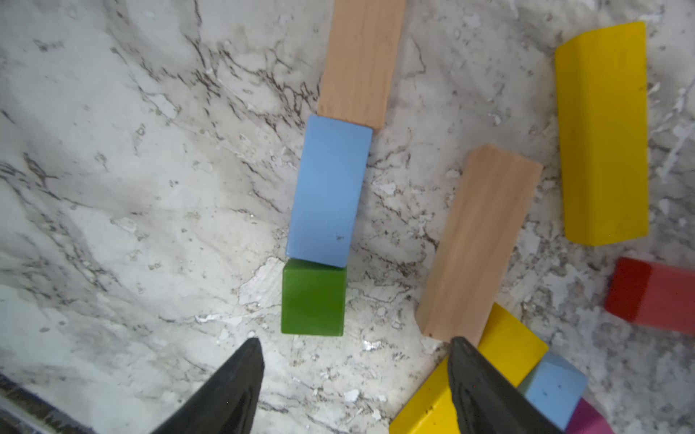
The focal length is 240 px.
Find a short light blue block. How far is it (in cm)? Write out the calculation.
Location: (336, 140)
Endpoints: (297, 185), (359, 197)
Apparent size = √((359 − 297)² + (197 − 185)²) = 63 px
Actual size ≈ 2.8 cm
Distance from the camera = focal length × actual size ÷ apparent size = 240 × 2.8 ÷ 63 = 10.7 cm
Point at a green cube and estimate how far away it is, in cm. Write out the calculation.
Location: (315, 284)
Endpoints: (311, 334), (315, 263)
Apparent size = √((315 − 311)² + (334 − 263)²) = 71 px
Actual size ≈ 3.2 cm
Distance from the camera = focal length × actual size ÷ apparent size = 240 × 3.2 ÷ 71 = 10.8 cm
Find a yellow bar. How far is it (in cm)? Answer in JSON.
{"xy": [602, 60], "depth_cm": 10.7}
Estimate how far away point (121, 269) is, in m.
0.124
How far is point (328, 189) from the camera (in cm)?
10.9
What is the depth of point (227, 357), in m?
0.132
